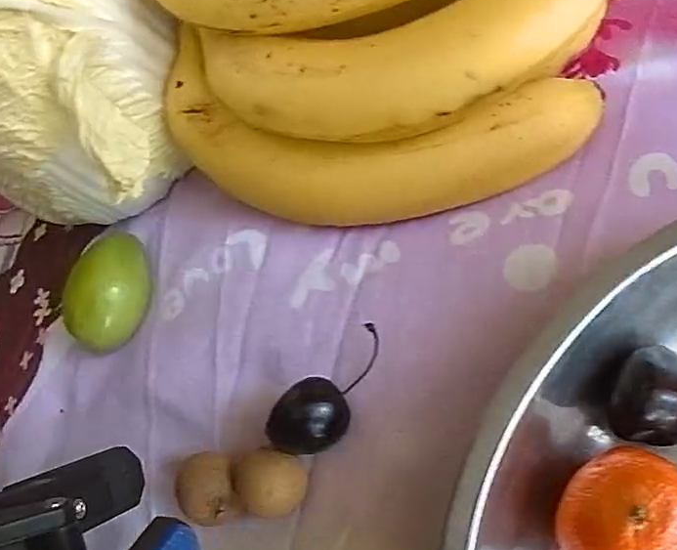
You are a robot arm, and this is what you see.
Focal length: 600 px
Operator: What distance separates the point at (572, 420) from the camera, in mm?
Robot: 160
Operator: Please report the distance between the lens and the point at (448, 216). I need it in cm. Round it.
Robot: 22
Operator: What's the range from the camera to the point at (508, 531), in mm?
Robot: 149
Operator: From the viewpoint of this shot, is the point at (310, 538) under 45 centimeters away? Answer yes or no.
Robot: yes
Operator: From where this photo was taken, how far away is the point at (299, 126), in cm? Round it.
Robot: 20
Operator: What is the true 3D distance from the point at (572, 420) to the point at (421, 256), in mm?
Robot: 84
